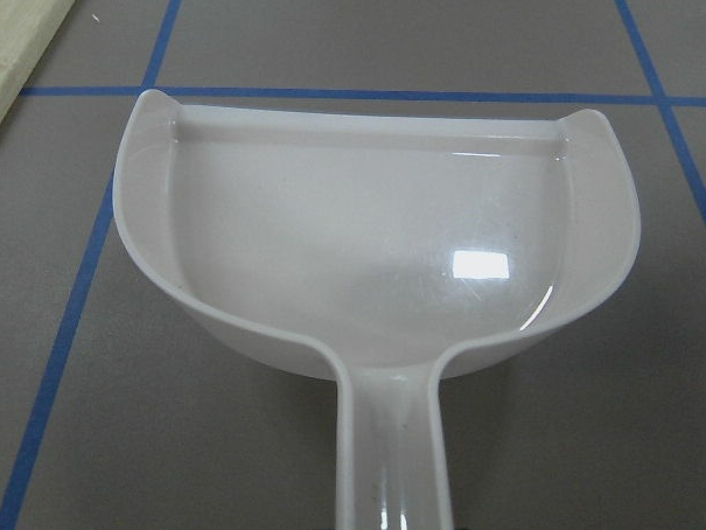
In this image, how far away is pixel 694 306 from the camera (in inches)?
12.49

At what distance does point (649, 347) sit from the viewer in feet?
0.995

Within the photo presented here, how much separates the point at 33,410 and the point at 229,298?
0.464 ft

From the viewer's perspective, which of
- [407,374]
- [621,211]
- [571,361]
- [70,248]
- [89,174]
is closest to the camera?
[407,374]

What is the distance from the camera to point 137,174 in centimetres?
21.4

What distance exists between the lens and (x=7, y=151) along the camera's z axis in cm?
38.3

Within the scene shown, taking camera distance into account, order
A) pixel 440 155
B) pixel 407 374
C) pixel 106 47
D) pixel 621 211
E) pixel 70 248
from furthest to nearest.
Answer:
pixel 106 47, pixel 70 248, pixel 440 155, pixel 621 211, pixel 407 374

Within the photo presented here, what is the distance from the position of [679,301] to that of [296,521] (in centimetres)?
24.9

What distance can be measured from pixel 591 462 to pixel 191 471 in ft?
0.651

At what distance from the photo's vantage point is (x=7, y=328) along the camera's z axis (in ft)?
1.014

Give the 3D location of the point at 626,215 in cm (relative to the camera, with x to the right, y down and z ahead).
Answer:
(10.5, -1.9, 20.8)

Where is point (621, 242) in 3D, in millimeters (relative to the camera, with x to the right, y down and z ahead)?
(100, -8, 202)

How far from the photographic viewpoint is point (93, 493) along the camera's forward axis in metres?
0.262

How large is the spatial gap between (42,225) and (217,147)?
16.8 centimetres

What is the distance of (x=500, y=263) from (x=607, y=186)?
0.055 metres

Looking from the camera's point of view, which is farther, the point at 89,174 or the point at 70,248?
the point at 89,174

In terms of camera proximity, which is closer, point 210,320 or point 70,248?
point 210,320

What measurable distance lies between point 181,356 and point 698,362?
28.6cm

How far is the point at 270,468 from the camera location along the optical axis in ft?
0.881

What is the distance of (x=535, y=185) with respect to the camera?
0.256 m

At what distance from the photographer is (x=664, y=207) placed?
356 millimetres

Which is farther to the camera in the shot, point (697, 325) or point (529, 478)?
point (697, 325)

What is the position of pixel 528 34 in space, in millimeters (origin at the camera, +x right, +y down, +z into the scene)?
(146, -192, 452)
